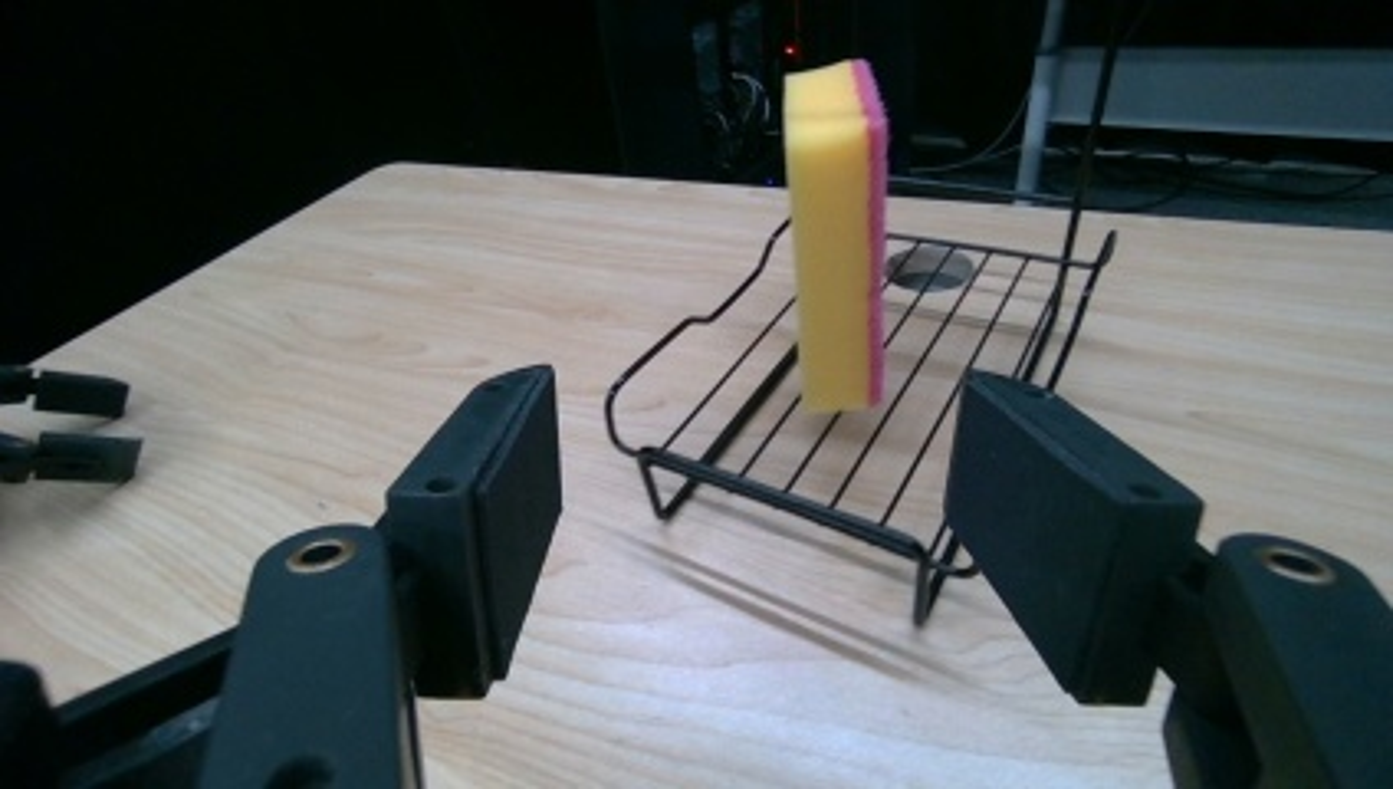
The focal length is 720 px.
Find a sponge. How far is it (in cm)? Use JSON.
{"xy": [832, 113], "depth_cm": 21.9}
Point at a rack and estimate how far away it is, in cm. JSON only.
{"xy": [983, 304], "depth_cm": 37.2}
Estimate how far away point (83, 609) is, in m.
0.309
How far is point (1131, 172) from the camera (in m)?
1.696
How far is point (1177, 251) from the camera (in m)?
0.381
